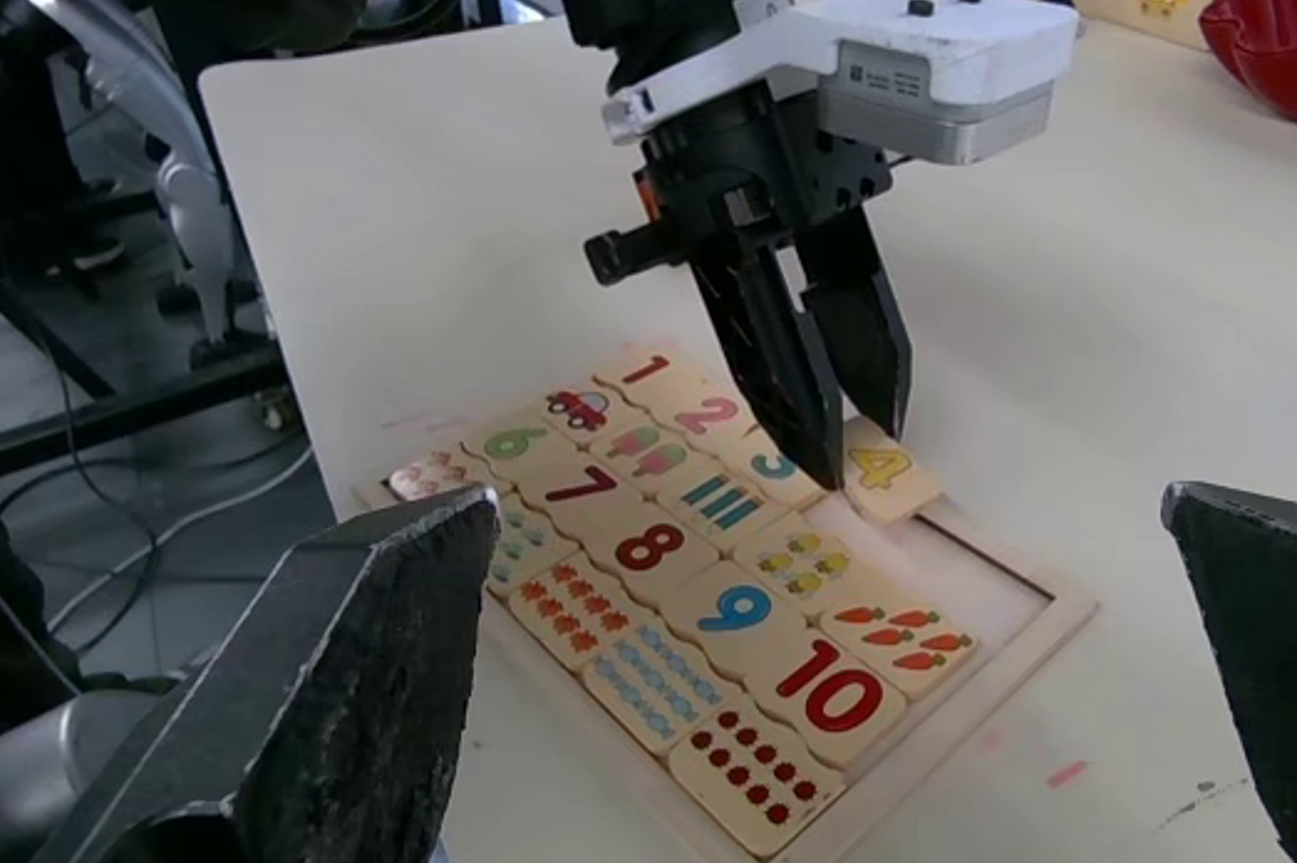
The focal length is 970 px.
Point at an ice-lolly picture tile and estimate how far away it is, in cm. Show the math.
Location: (653, 678)
Endpoints: (617, 721), (695, 648)
Span in the image = √((695 − 617)² + (721 − 648)²) = 107 px
True span ≈ 2.8 cm
Distance = focal length × true span ÷ span in the image = 970 × 2.8 ÷ 107 = 25.4 cm
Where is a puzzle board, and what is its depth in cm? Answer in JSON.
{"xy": [770, 648], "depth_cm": 25.6}
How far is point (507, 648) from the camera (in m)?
0.263
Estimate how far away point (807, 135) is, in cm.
24.1
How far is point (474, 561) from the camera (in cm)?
9.4
